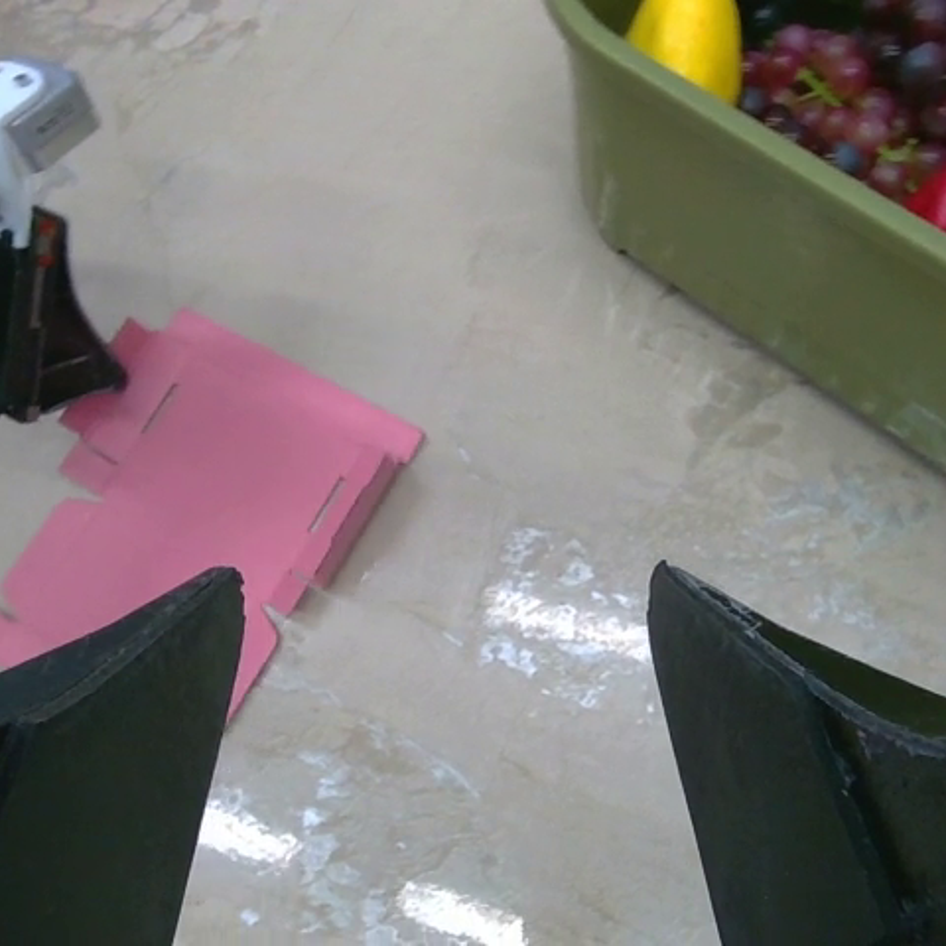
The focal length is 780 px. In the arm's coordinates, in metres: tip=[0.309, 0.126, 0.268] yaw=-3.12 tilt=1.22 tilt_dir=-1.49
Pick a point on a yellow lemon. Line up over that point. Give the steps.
Yellow lemon: at (690, 38)
Where the gripper would land: (525, 690)
Error right in the picture ≈ 0.088 m
Error up in the picture ≈ 0.263 m
Picture right, in the arm's axes = (cos(yaw), sin(yaw)) = (cos(-3.12), sin(-3.12)) = (-1.000, -0.022)
Picture up, in the arm's axes = (-sin(yaw), cos(yaw)) = (0.022, -1.000)
Move = error right × picture right + error up × picture up = 0.088 × (-1.000, -0.022) + 0.263 × (0.022, -1.000) = (-0.082, -0.265) m
Goal = tip + move = (0.309, 0.126) + (-0.082, -0.265) = (0.227, -0.139) m
Distance to move = √((-0.082)² + (-0.265)²) = 0.277 m
Lined up to begin with (within 0.02 m)? 0.277 ≥ 0.02, so no
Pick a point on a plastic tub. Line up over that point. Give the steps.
Plastic tub: at (927, 336)
Where the gripper would land: (525, 690)
Error right in the picture ≈ 0.164 m
Error up in the picture ≈ 0.119 m
Picture right, in the arm's axes = (cos(yaw), sin(yaw)) = (cos(-3.12), sin(-3.12)) = (-1.000, -0.022)
Picture up, in the arm's axes = (-sin(yaw), cos(yaw)) = (0.022, -1.000)
Move = error right × picture right + error up × picture up = 0.164 × (-1.000, -0.022) + 0.119 × (0.022, -1.000) = (-0.161, -0.123) m
Goal = tip + move = (0.309, 0.126) + (-0.161, -0.123) = (0.148, 0.003) m
Distance to move = √((-0.161)² + (-0.123)²) = 0.203 m
Lined up to begin with (within 0.02 m)? 0.203 ≥ 0.02, so no
